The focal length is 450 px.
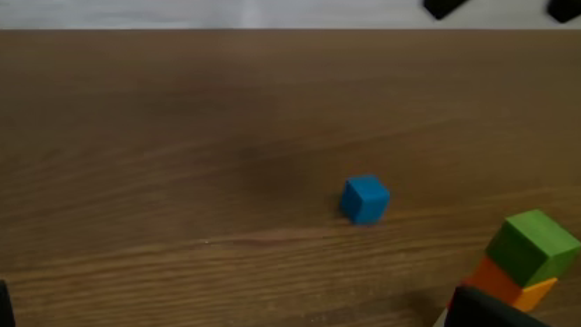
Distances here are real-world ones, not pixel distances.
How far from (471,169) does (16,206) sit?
41.4 cm

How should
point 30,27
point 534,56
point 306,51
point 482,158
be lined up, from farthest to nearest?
point 534,56 → point 306,51 → point 30,27 → point 482,158

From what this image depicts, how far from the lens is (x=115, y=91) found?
0.458m

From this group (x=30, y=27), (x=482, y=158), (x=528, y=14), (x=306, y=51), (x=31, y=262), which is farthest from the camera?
(x=528, y=14)

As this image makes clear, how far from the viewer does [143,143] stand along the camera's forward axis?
1.317ft

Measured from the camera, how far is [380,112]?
1.752 feet

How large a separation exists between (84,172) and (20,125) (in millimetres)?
93

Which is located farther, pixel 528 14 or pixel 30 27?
pixel 528 14

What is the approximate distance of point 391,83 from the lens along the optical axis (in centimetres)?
60.3

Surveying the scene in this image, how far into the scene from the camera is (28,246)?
28.7cm

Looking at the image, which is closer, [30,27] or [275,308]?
[275,308]

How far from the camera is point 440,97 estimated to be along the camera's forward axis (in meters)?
0.599

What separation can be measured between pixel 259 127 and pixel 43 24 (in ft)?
1.071

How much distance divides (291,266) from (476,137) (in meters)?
0.305

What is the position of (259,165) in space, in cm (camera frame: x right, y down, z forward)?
(-3.0, 0.2, 41.1)

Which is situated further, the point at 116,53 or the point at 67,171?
the point at 116,53

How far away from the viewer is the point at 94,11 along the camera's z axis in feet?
1.813

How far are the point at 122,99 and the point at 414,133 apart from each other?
1.031ft

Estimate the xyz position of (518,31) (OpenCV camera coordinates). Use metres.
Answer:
(0.412, -0.243, 0.885)

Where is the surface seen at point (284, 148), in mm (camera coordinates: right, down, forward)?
(-8, -14, 439)

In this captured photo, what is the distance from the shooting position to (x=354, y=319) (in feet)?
1.002

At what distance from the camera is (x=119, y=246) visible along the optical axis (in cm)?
30.6

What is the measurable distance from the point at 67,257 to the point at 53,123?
0.162m
